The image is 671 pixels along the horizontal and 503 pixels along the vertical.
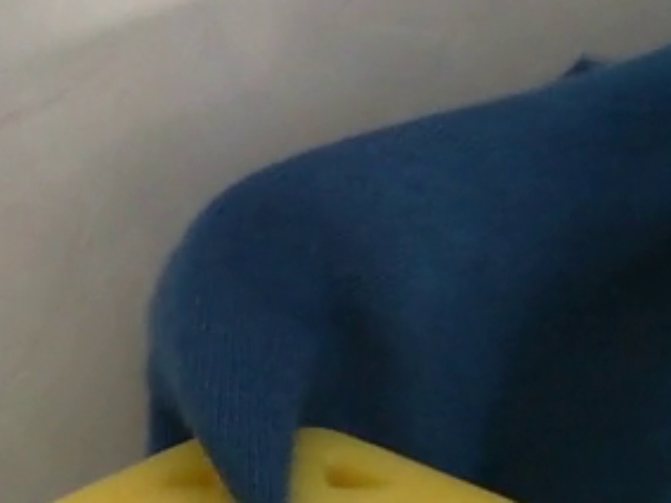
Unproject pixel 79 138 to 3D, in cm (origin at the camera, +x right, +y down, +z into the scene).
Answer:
(-2.7, -1.2, 9.6)

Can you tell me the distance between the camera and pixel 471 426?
0.116 metres

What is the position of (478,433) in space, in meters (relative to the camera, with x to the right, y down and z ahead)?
(0.017, 0.021, 0.117)

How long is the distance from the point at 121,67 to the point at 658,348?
72mm

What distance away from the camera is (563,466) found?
0.119 metres

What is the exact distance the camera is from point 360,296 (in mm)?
102

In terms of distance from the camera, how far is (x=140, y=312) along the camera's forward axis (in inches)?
4.09

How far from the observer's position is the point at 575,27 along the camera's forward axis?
12.5cm

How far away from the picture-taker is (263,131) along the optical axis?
106mm

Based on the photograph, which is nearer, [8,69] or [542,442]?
[8,69]

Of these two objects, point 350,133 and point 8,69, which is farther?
point 350,133

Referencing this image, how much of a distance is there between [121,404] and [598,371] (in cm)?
5.7

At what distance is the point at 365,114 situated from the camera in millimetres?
112

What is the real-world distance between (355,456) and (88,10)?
2.04 inches

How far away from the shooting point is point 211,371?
86mm

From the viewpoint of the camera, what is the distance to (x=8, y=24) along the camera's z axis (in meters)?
0.090

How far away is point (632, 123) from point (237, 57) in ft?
0.159

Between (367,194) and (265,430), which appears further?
(367,194)

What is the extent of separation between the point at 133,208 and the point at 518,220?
1.76 inches

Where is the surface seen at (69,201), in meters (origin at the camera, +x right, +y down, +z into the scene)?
(-0.028, -0.005, 0.097)

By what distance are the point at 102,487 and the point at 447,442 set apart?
4.8 cm
